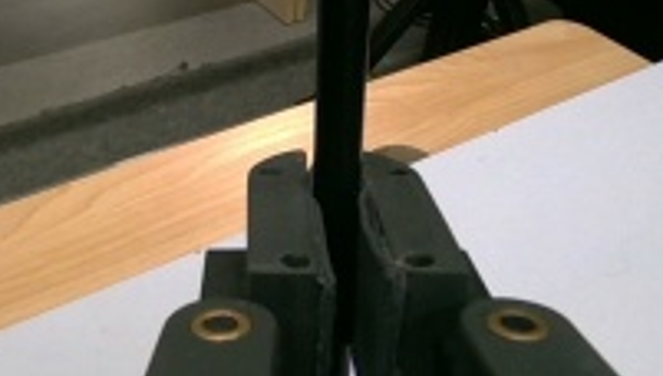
Distance of the spot at pixel (476, 80) relative to the thin black pen located at (344, 24) in mm?
=> 440 millimetres
Say how far the spot at pixel (133, 143) is from the spot at pixel (417, 113). Report lengths in mm.
=> 996 millimetres
How much depth separates the thin black pen located at (344, 24) from the spot at pixel (153, 262) in mm?
=> 265 millimetres
